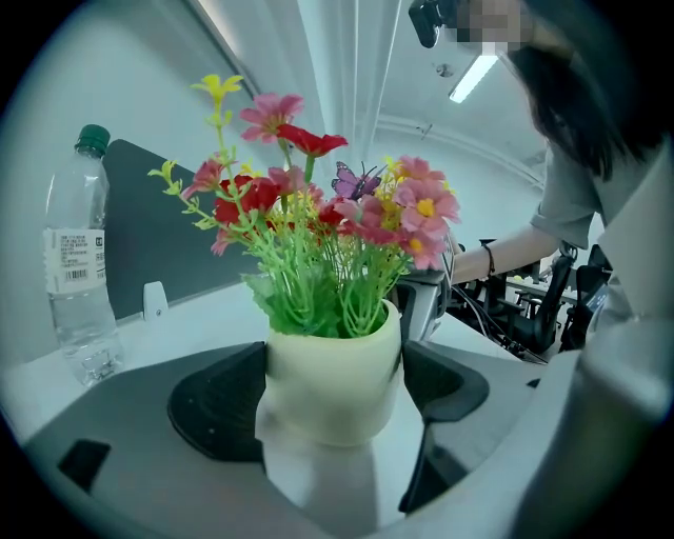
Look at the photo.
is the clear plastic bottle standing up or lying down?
The bottle is standing upright.
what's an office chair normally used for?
Sitting at a desk
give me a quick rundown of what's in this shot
A gripper's dark jaws are on either side of a cream pot of red, pink and yellow flowers on a white surface, with a plastic bottle on the left and a person on the right in an office.
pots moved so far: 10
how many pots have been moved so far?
10 pots have been moved so far.
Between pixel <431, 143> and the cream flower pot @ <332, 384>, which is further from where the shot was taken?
pixel <431, 143>
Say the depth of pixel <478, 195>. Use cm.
184.8 cm
